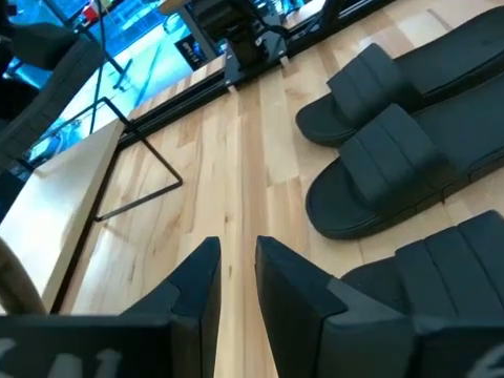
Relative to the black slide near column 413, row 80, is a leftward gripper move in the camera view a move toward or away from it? away from
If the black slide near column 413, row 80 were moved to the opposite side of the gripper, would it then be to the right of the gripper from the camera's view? no
